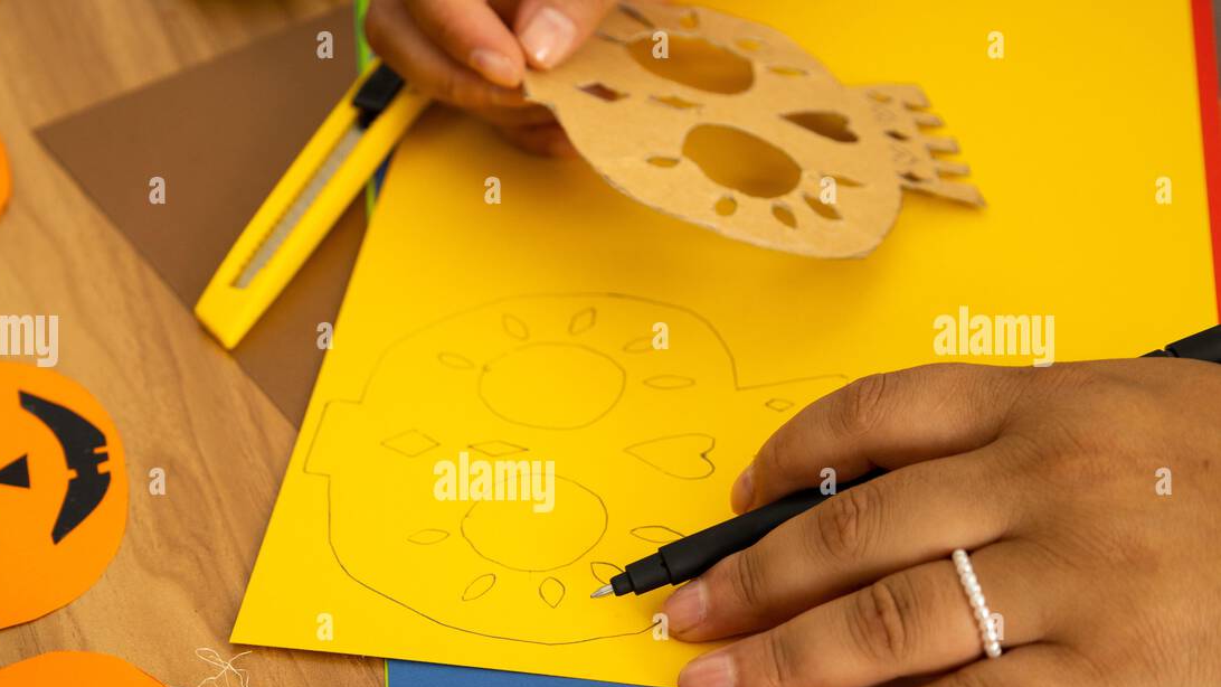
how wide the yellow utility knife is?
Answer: 2.2cm
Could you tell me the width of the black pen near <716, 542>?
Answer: 0.9cm
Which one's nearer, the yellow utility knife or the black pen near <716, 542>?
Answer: the black pen
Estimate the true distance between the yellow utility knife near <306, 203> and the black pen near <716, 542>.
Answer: 18.6cm
